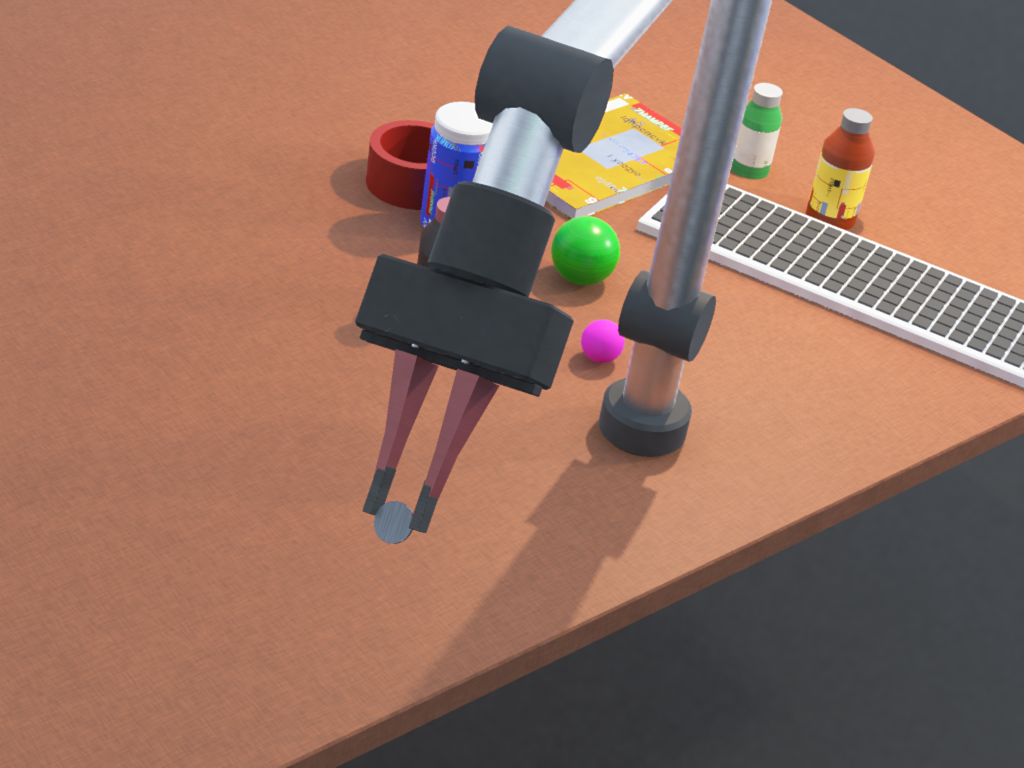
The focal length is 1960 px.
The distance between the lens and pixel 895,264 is one hundred ninety-eight centimetres.
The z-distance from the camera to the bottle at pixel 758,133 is two hundred eight centimetres.
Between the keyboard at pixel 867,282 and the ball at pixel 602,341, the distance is thirty-three centimetres.
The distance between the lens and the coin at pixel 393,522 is one hundred sixteen centimetres.
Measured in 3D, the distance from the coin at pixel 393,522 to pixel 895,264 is ninety-six centimetres.
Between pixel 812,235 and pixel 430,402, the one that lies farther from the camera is pixel 812,235.
